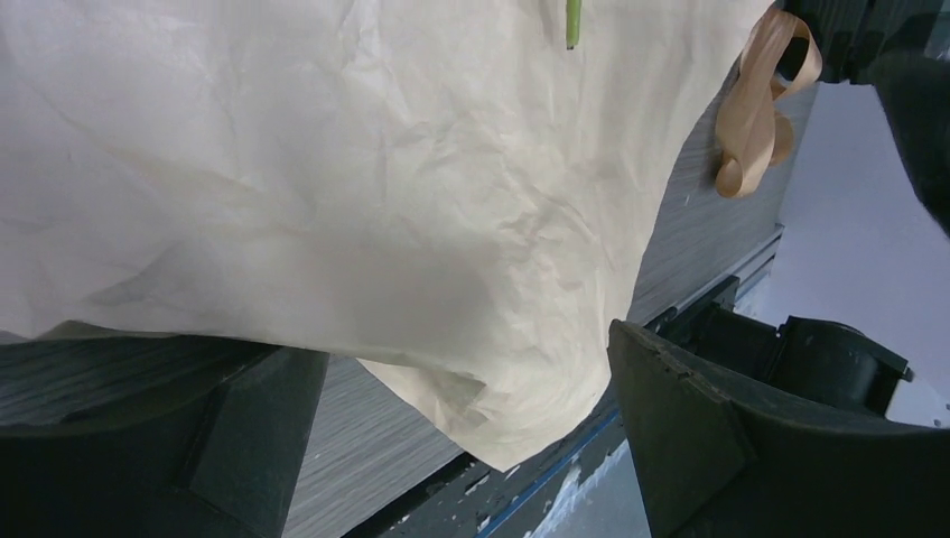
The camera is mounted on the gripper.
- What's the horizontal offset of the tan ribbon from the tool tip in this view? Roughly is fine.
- right by 203 millimetres
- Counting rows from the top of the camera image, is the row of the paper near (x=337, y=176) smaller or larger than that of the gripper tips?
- smaller
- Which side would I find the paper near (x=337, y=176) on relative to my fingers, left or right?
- left
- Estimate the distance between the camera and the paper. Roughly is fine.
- 134 millimetres
